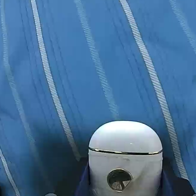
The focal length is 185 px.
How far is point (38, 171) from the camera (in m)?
0.121
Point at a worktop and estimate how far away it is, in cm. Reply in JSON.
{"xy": [125, 32], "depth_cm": 11.5}
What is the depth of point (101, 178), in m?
0.098
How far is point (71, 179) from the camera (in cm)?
8.7
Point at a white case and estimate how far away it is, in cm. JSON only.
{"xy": [125, 163], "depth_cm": 9.6}
